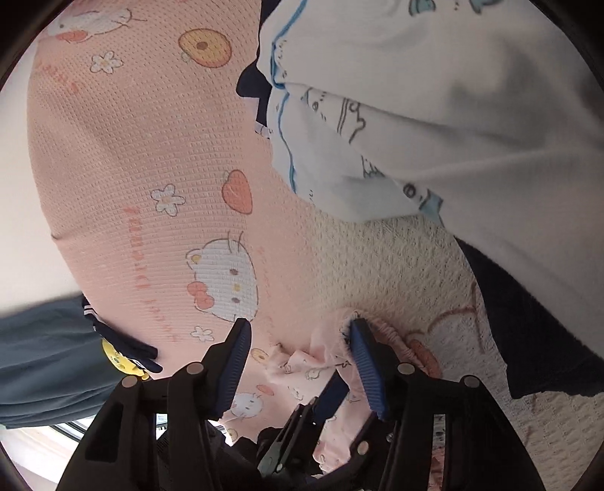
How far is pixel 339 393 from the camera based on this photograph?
0.157m

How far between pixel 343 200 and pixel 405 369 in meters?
0.076

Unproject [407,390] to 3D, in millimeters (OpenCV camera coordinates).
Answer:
(36, 45, 62)

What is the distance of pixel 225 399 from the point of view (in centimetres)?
6.8

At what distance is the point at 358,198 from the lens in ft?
0.308

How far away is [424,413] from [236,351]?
75mm

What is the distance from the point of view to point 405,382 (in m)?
0.065

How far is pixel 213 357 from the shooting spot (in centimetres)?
8.0

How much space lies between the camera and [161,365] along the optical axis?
1.480 feet

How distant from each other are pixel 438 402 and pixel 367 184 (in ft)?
0.275

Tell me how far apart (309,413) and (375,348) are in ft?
0.381

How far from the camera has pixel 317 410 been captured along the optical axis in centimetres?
15.7

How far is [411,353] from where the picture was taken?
11.0 centimetres

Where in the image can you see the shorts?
(298, 371)

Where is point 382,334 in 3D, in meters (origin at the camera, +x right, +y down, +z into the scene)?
(0.044, 0.041, 0.114)
